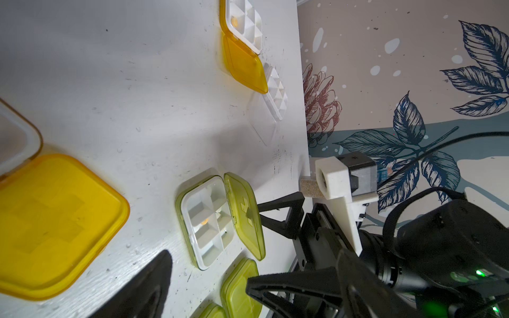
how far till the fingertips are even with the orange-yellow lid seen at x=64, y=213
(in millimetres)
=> About 33 millimetres
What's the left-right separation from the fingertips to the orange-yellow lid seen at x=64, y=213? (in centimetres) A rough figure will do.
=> Left 13 centimetres
